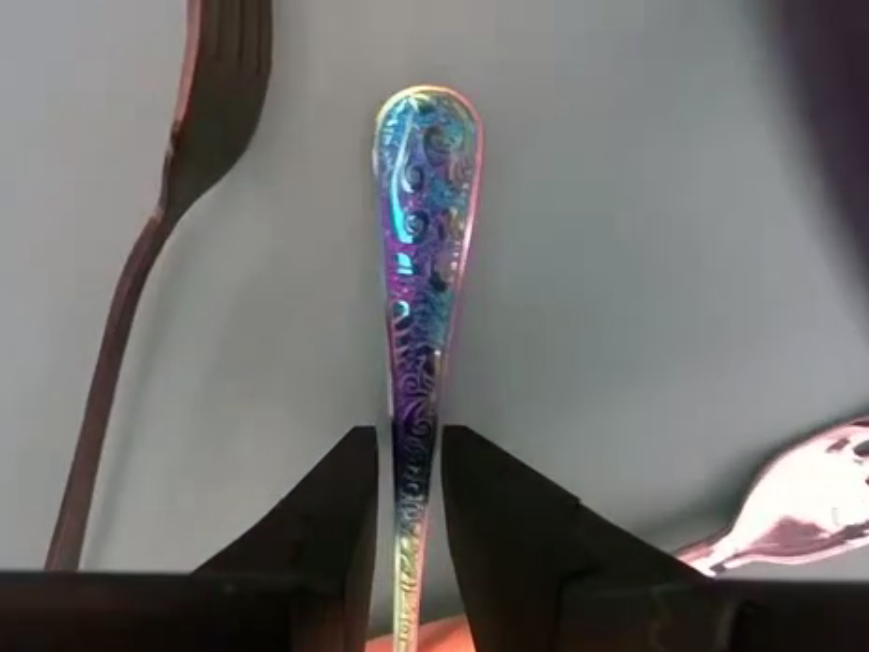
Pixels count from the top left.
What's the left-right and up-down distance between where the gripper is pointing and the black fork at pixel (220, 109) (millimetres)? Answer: 29 millimeters left / 57 millimeters up
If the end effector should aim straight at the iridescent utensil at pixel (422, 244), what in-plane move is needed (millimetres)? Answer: 1 millimeter right / 37 millimeters up
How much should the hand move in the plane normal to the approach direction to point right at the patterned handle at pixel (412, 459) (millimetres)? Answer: 1 millimeter right / 1 millimeter down
